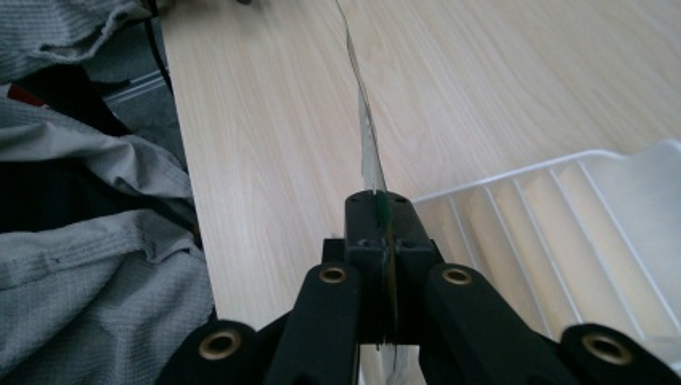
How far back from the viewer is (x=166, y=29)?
486 millimetres

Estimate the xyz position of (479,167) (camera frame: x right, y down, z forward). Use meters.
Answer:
(0.134, -0.024, 0.336)

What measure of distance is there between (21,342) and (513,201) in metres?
0.49

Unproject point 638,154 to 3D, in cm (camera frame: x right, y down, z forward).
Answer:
(20.6, -2.6, 23.9)

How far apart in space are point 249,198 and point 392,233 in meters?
0.30

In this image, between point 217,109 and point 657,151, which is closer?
point 657,151

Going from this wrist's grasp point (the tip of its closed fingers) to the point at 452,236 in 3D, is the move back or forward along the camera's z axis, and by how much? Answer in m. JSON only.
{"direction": "forward", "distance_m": 0.188}

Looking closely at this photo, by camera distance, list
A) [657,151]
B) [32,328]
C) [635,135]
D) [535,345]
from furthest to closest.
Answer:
[32,328] → [635,135] → [657,151] → [535,345]

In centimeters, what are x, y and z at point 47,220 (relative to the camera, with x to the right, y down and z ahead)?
(-32.9, 3.2, 39.0)

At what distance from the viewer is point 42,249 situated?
0.37 metres

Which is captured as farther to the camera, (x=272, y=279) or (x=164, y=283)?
(x=164, y=283)

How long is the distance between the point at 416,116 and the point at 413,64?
6.9 cm

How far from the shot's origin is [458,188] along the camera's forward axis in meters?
0.27

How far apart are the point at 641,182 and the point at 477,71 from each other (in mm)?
194

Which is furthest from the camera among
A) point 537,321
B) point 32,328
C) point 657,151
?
point 32,328

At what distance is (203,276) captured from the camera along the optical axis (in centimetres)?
39.3

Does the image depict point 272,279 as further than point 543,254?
Yes

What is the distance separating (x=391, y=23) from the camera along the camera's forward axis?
422 millimetres

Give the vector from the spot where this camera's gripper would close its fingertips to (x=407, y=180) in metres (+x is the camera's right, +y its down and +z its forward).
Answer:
(0.057, -0.018, 0.230)

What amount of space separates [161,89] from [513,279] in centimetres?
147.0

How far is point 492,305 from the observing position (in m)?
0.06

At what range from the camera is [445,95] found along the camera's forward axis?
0.37 metres

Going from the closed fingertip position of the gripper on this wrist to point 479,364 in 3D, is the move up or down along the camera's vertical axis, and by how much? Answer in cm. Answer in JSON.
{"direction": "down", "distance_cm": 1.8}

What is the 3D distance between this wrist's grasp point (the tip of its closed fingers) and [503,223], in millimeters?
210

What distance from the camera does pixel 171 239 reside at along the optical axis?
1.423ft

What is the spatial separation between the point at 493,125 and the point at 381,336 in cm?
32.0

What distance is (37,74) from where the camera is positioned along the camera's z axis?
483mm
